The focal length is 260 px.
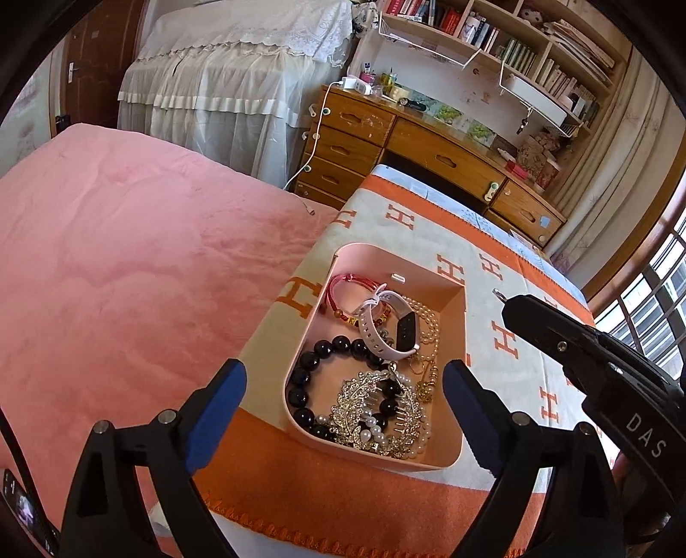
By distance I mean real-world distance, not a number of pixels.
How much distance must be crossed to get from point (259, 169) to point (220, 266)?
0.88 metres

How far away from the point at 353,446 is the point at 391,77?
1551 mm

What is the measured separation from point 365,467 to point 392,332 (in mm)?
126

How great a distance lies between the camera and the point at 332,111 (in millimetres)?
899

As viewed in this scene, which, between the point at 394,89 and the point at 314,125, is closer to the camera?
the point at 314,125

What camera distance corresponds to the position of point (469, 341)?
0.883 ft

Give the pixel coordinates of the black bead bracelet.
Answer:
(299, 378)

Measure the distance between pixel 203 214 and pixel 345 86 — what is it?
883 millimetres

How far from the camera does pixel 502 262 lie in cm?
41.4

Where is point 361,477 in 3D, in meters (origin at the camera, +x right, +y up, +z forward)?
(0.014, -0.133, 0.155)

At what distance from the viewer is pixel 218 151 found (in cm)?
109.7

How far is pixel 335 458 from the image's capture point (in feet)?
0.53

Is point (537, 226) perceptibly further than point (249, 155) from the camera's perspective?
No

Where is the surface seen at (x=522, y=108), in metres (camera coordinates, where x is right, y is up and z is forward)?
(0.984, 0.996, 0.916)

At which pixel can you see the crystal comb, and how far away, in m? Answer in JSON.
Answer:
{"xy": [351, 410], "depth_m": 0.164}

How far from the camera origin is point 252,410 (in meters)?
0.17

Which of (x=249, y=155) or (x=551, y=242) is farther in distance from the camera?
(x=249, y=155)

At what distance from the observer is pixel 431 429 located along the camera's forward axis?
18.7 centimetres

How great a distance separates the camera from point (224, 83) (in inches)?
32.79
